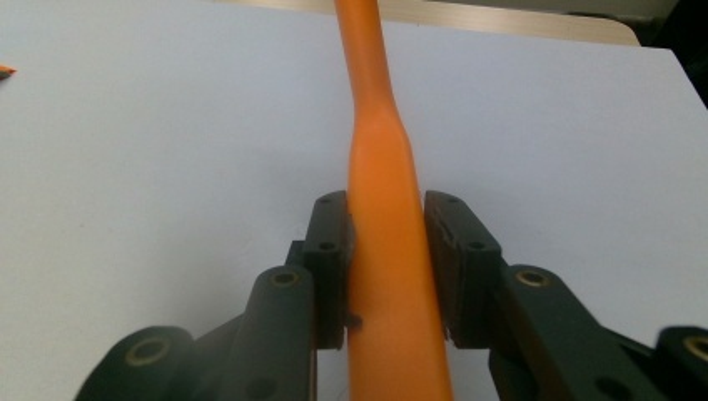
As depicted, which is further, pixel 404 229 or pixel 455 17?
pixel 455 17

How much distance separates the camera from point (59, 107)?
24.4 cm

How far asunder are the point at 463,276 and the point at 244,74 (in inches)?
9.59

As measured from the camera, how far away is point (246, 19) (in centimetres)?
32.3

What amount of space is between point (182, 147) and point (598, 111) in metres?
0.266

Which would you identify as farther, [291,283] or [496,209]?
[496,209]

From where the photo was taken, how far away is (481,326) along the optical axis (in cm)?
7.8

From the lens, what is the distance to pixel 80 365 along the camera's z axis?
140 mm

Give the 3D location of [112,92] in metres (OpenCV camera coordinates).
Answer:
(-0.170, -0.076, 0.254)

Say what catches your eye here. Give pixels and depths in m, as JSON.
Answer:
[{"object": "orange handle", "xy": [379, 151], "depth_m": 0.123}]

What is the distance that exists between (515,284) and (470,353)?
84 mm

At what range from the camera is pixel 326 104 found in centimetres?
24.4

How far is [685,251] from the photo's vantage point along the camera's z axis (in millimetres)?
170

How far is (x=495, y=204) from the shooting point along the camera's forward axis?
18.9cm

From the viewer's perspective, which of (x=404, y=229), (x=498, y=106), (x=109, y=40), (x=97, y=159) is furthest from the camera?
(x=109, y=40)

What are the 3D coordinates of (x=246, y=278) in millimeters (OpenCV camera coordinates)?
(-48, 35, 163)

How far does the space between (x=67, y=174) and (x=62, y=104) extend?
7.6 cm

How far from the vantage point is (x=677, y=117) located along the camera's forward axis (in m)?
0.231
